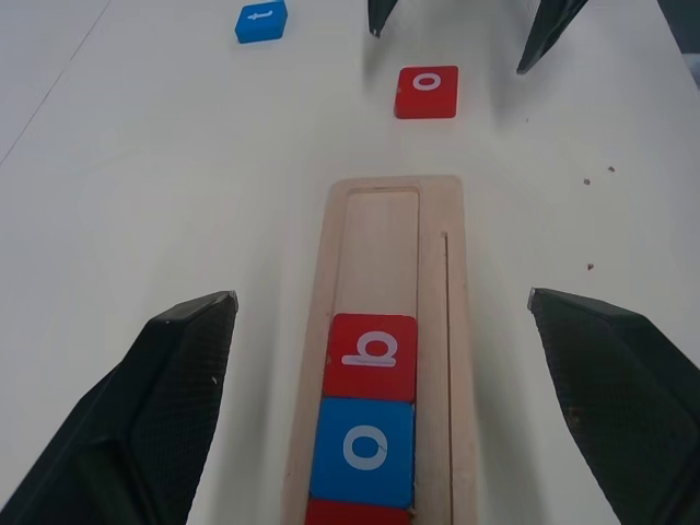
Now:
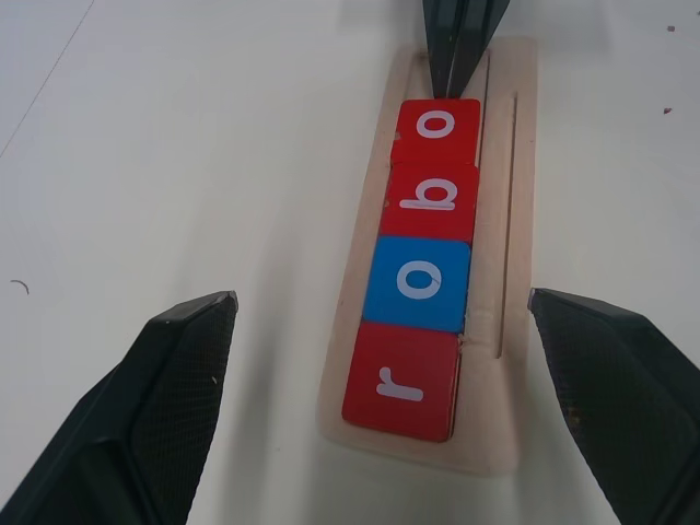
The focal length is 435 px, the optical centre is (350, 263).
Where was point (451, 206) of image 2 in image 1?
[392, 362]
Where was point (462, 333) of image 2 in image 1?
[411, 505]
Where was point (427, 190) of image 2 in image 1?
[368, 344]
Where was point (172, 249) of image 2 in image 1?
hidden
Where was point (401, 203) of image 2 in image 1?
[343, 360]
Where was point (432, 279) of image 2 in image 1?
[378, 446]
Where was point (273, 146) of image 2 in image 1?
[217, 277]
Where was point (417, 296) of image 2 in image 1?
[364, 467]
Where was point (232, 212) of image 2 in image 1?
hidden
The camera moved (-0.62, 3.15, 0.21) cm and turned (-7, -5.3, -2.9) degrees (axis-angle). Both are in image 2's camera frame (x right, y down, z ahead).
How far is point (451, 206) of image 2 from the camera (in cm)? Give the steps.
In image 1: (392, 362)
Lens distortion: small
Corrected for the turn = (392, 362) rotated by (7, 5.3, 2.9) degrees = (428, 311)
Parallax in y = 311 − 206 = 105 px
Pixels from centre = 311 − 263 = 48 px
Depth = (focal length × move down − pixels from centre × move ahead) / parallax = (435 × 3.15 − 48 × 0.21) / 105 = (1370.25 − 10.08) / 105 = 1360.17 / 105 = 13.0 cm
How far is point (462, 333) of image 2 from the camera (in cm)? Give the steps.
In image 1: (411, 505)
Lens distortion: small
Corrected for the turn = (411, 505) rotated by (7, 5.3, 2.9) degrees = (437, 446)
Parallax in y = 446 − 333 = 113 px
Pixels from centre = 446 − 263 = 183 px
Depth = (focal length × move down − pixels from centre × move ahead) / parallax = (435 × 3.15 − 183 × 0.21) / 113 = (1370.25 − 38.43) / 113 = 1331.82 / 113 = 11.8 cm
